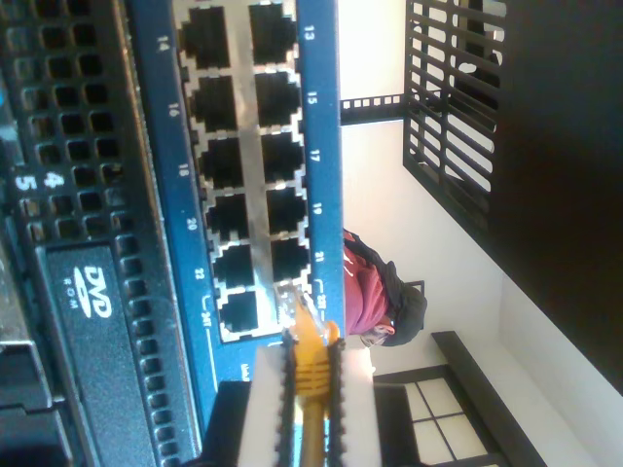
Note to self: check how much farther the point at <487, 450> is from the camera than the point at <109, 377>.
Approximately 144.4 in.

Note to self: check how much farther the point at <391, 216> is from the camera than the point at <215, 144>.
Approximately 155.3 in.

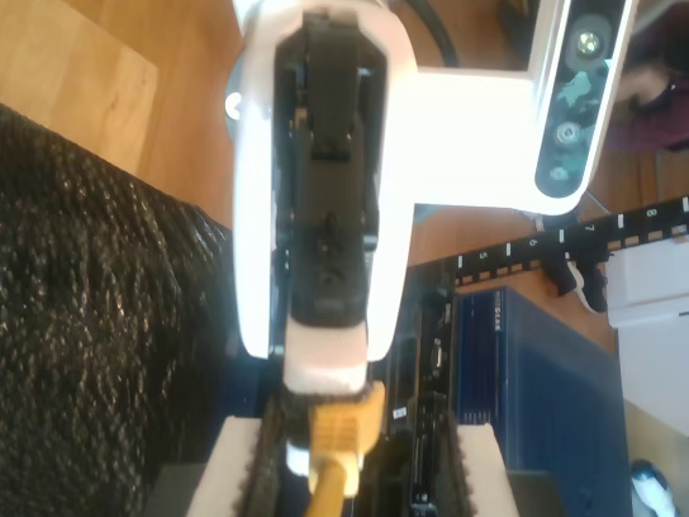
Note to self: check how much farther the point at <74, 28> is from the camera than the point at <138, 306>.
Approximately 5.3 in.

